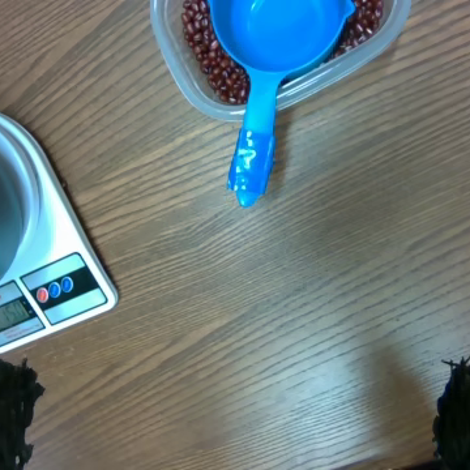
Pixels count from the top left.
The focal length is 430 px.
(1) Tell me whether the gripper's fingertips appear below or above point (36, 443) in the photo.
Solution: above
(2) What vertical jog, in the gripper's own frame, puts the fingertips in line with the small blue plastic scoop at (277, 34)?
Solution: up by 75mm
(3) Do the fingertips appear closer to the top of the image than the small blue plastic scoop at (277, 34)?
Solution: no
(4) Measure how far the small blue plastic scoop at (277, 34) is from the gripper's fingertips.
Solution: approximately 268mm
